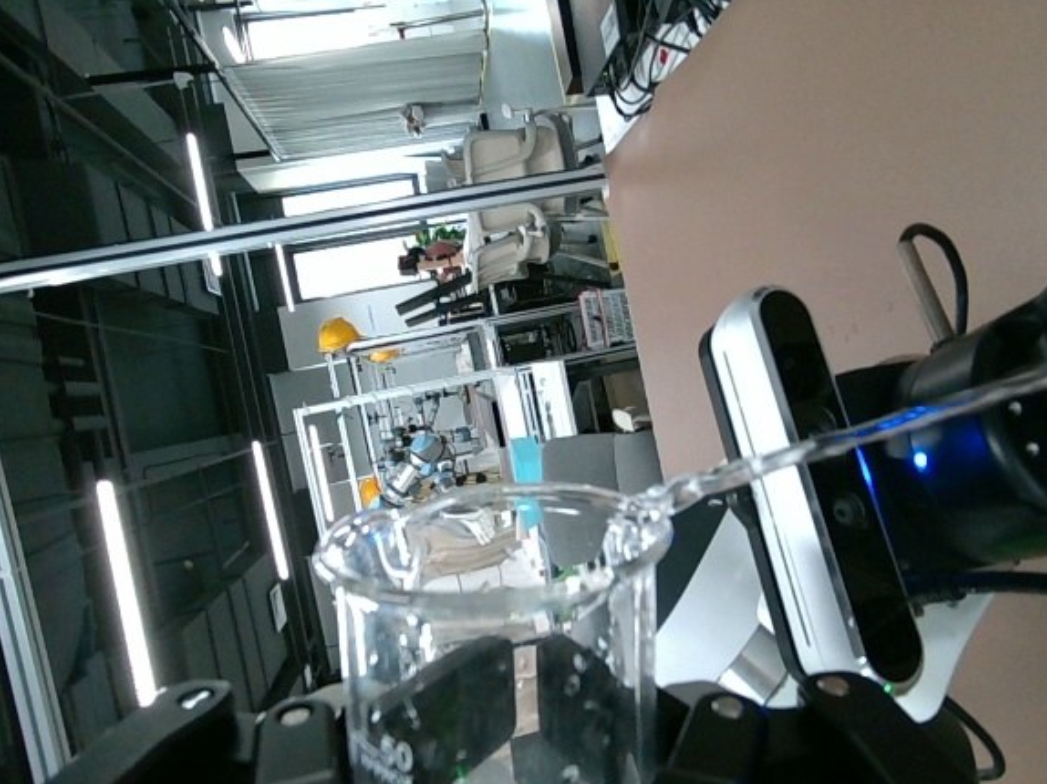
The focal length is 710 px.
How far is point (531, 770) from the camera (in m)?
0.09
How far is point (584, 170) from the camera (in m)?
1.33
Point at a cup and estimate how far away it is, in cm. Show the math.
Position in the image: (497, 604)
Opposite edges: (342, 649), (652, 649)
Span in the image = 652 − 342 = 310 px
True span ≈ 4.4 cm
Depth = focal length × true span ÷ span in the image = 710 × 4.4 ÷ 310 = 10.1 cm
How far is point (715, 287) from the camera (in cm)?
96.2
